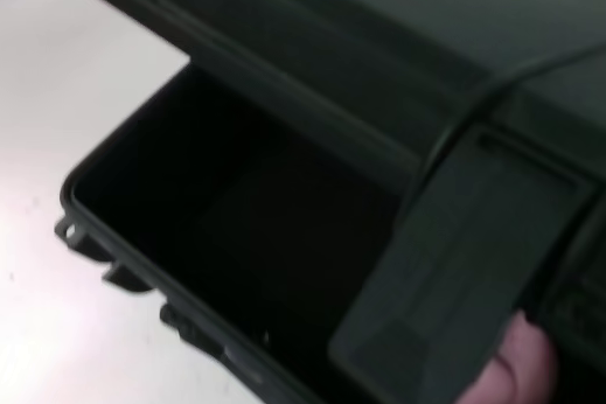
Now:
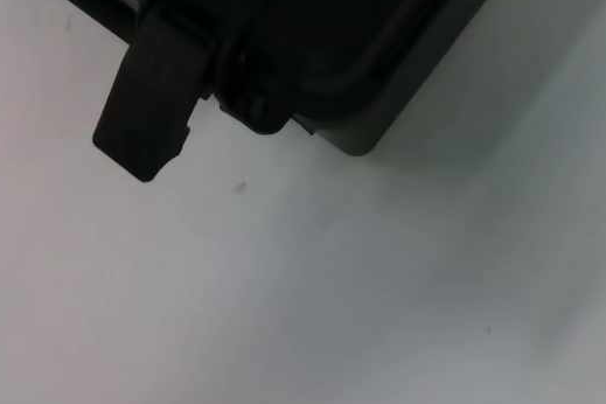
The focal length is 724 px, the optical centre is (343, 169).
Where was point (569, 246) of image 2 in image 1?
out of view
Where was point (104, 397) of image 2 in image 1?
out of view
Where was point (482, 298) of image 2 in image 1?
out of view
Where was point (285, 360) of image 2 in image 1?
out of view
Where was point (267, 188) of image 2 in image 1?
out of view
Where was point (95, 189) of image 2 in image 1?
out of view
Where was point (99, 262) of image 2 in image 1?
out of view
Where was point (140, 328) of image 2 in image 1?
out of view
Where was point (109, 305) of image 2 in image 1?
out of view
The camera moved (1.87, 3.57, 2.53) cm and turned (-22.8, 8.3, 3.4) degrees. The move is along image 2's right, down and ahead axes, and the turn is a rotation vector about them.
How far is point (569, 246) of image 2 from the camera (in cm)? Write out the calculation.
Same point in image 1: out of view, so can't triangulate
Depth ≈ 31.3 cm
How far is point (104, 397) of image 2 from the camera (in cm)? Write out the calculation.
Same point in image 1: out of view, so can't triangulate
Depth ≈ 31.8 cm
